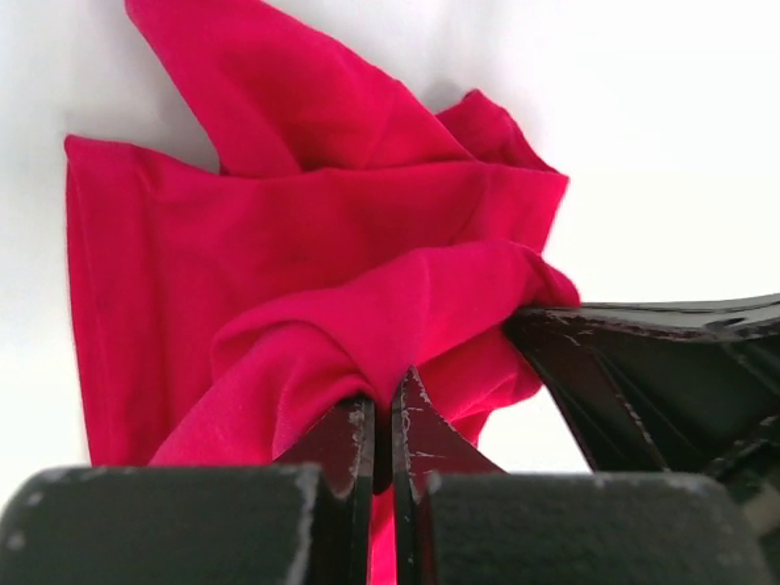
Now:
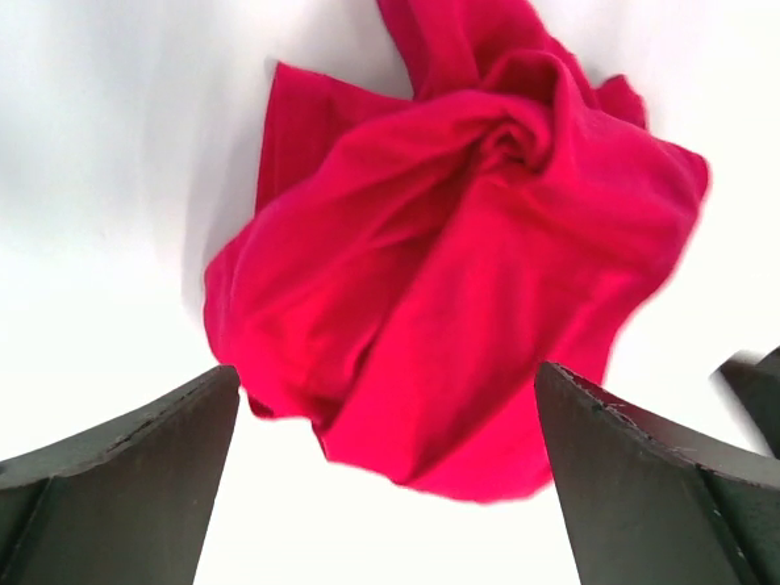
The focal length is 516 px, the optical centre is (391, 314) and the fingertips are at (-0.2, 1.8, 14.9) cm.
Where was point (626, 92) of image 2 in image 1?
[484, 109]
